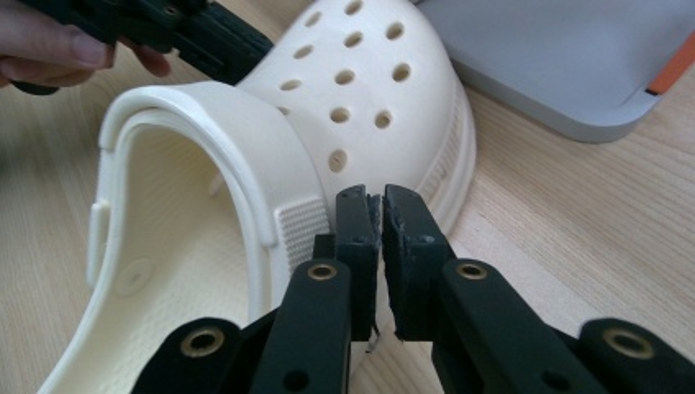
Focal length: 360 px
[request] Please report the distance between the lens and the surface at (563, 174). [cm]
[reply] 16.7
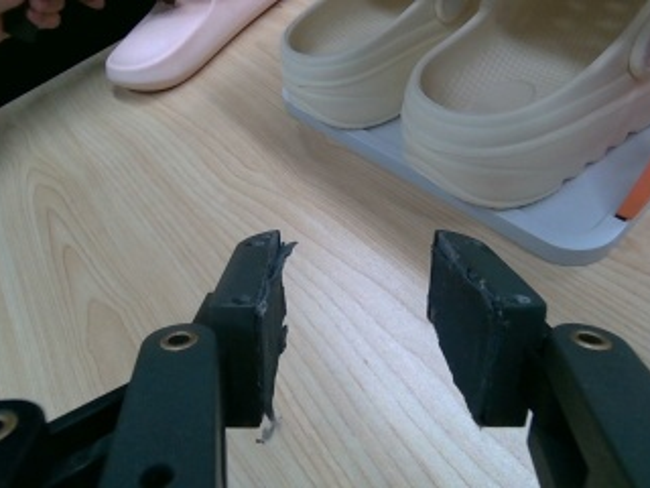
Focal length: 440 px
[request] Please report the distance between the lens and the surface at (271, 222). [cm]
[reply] 26.5
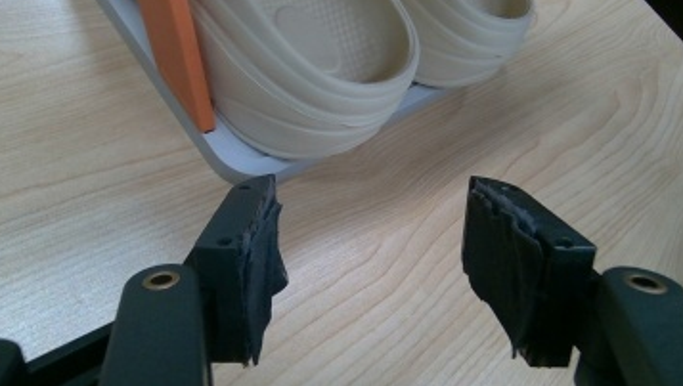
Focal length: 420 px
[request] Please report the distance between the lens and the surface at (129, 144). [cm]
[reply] 17.6
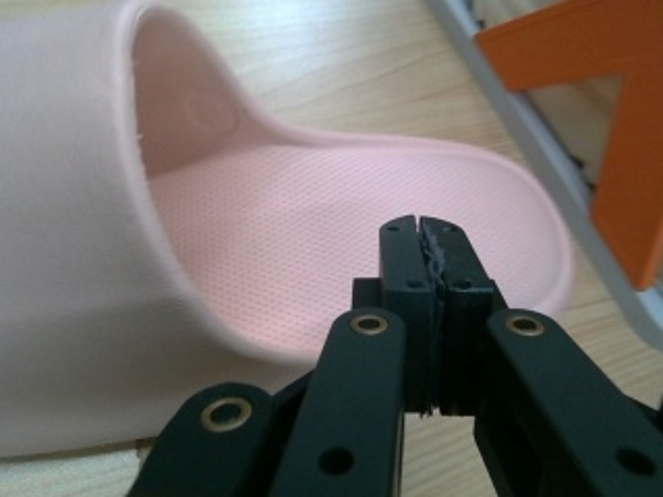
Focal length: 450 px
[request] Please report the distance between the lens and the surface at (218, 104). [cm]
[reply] 13.7
